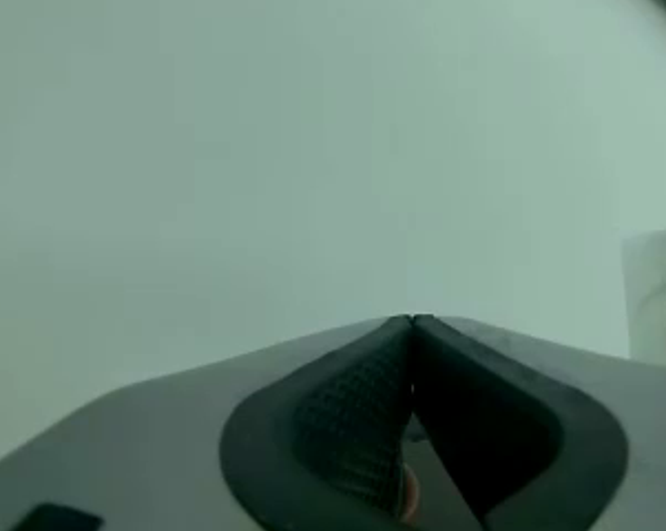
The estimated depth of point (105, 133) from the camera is 25 centimetres.
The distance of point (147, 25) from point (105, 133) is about 12 centimetres.
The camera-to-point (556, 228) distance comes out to 37 centimetres.
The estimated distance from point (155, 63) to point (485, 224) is 38 centimetres.
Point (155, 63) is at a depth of 27 centimetres.
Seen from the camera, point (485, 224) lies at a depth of 34 centimetres.
